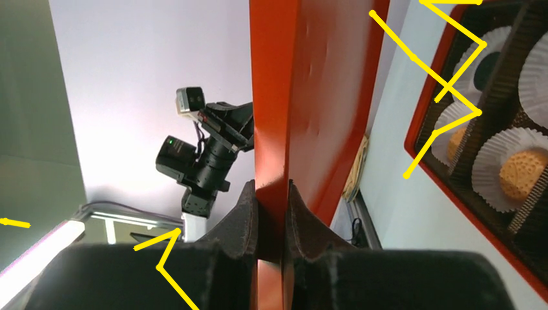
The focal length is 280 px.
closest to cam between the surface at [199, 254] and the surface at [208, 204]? surface at [199, 254]
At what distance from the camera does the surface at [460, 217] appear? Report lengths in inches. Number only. 13.9
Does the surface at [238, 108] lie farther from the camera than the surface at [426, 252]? yes
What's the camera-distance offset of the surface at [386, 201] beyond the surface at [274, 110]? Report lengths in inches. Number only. 19.7
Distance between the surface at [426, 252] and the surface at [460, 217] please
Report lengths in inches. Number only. 15.4
